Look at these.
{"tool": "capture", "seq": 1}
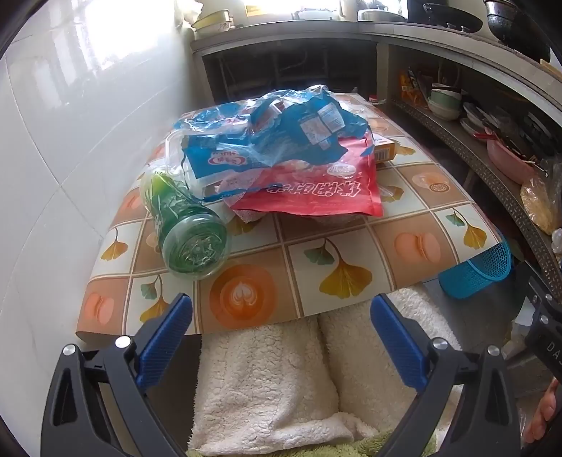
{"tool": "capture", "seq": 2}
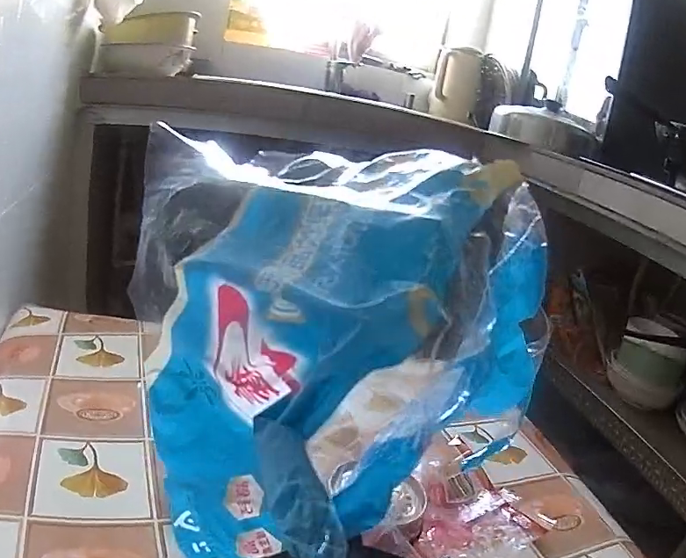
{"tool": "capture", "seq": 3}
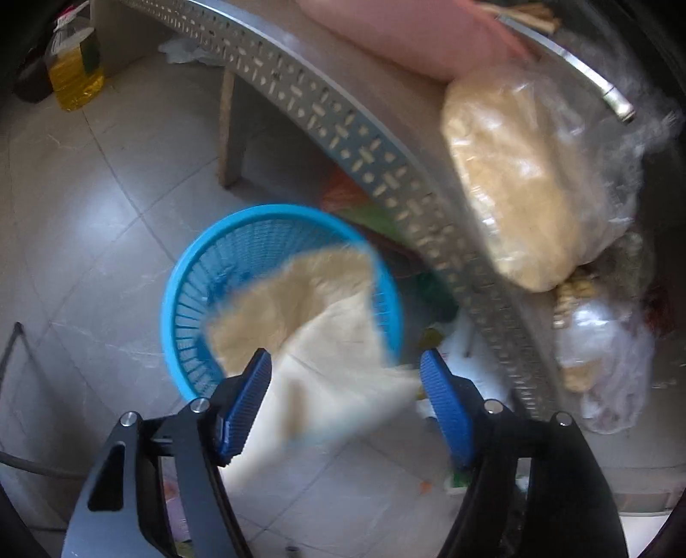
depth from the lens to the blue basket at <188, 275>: 0.219 meters
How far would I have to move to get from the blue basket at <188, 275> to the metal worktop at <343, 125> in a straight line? 0.187 meters
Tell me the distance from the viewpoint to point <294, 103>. 0.164 meters
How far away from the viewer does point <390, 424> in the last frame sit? 0.506 meters
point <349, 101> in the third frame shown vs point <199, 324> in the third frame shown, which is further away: point <199, 324> in the third frame shown
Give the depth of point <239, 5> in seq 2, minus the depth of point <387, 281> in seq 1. 1.326 meters
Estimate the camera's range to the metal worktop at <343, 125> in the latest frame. 0.158 meters
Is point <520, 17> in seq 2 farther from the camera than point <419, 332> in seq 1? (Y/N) Y
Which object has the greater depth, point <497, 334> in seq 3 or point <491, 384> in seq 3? point <491, 384> in seq 3
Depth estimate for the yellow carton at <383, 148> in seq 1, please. 0.281 meters
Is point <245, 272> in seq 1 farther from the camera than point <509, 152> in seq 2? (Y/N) N
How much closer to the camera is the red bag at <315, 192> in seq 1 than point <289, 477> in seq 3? 0.192 meters
